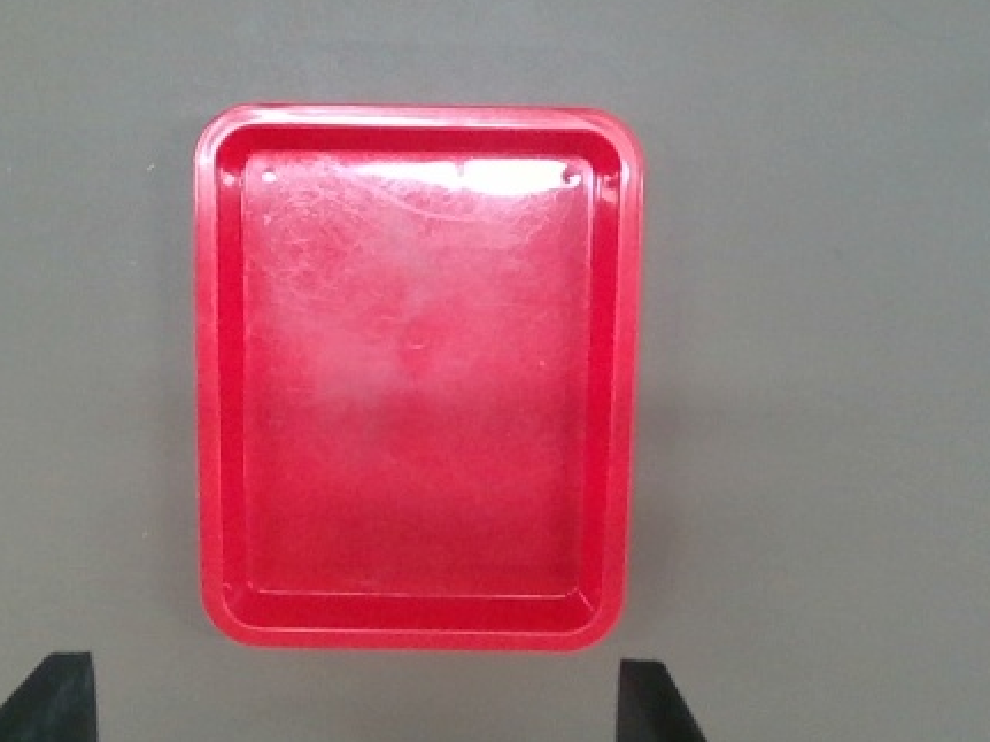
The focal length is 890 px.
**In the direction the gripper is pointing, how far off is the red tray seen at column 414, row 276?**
about 16in

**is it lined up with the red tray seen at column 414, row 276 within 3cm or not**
no

